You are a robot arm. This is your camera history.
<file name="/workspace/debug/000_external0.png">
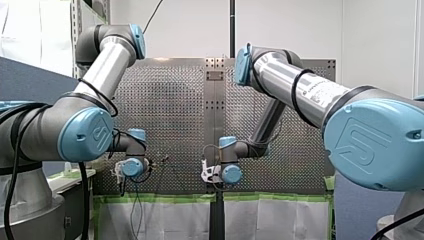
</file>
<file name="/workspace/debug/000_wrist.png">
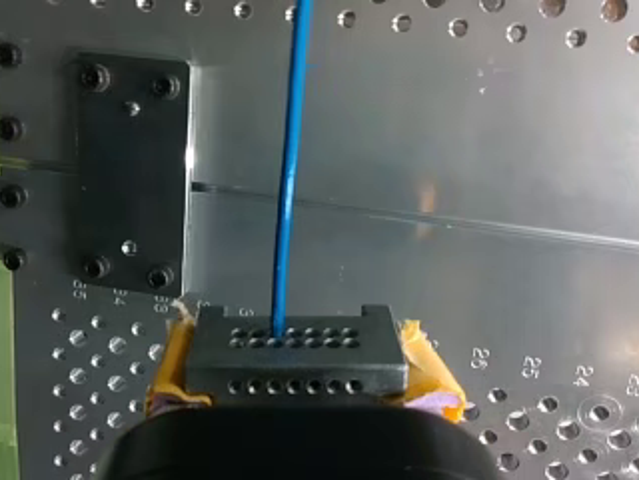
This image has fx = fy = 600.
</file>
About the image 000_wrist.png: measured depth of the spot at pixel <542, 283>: 0.24 m
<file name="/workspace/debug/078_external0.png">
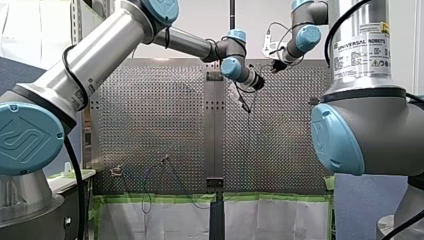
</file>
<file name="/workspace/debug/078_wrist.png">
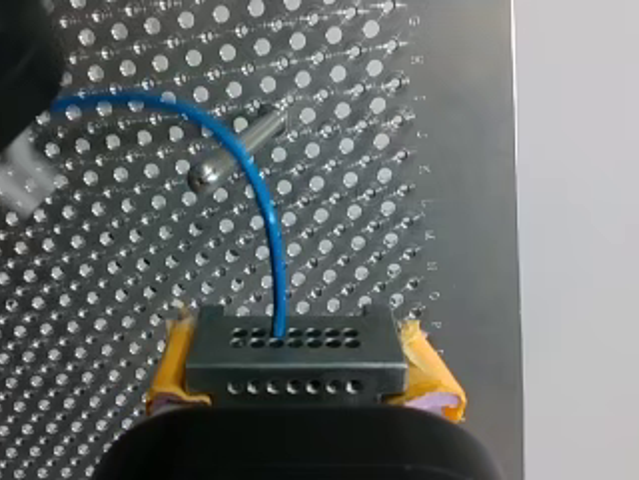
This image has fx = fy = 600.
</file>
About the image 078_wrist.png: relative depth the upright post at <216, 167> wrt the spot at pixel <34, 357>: -0.21 m
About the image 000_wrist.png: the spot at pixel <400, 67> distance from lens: 0.23 m
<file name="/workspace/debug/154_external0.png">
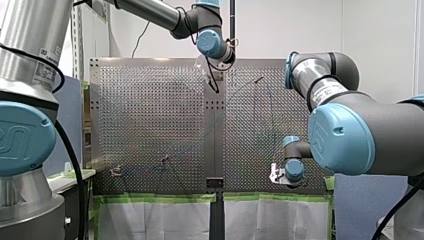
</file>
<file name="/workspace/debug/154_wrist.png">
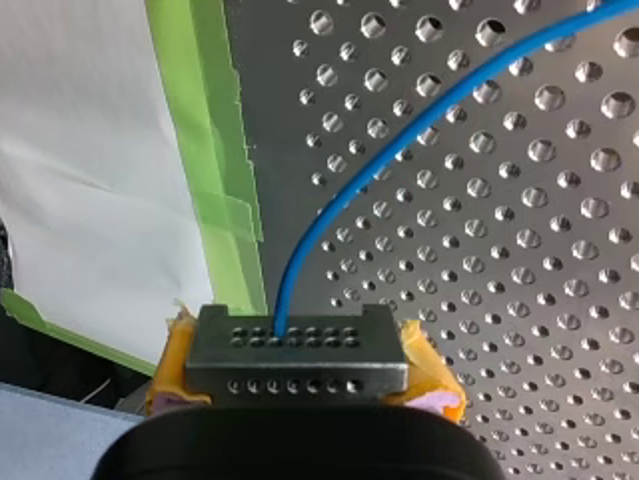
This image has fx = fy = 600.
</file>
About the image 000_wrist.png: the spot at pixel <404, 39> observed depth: 0.22 m
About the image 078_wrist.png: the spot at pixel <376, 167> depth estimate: 0.35 m
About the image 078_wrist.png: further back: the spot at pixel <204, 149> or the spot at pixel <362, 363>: The spot at pixel <204, 149>
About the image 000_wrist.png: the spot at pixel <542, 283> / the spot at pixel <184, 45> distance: 0.17 m
